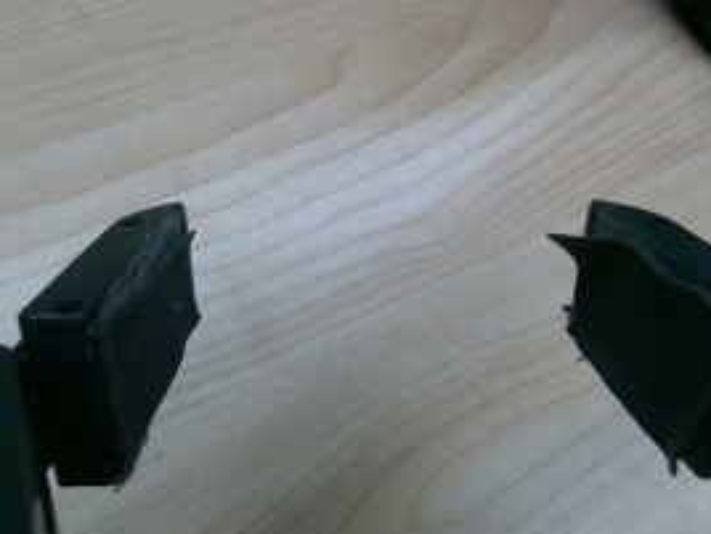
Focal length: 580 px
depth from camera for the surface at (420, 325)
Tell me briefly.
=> 14.6cm from the camera.
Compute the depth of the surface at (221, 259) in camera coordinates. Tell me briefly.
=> 14.9cm.
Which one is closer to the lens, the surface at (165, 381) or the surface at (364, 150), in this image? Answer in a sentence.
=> The surface at (165, 381) sits closer.
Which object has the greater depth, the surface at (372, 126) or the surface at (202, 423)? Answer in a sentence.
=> The surface at (372, 126) is farther.
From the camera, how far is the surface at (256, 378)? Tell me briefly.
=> Somewhere near 13.5cm.
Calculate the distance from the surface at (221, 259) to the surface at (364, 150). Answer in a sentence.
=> They're about 5.4cm apart.
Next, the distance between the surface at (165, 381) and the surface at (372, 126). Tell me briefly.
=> Approximately 10.8cm.
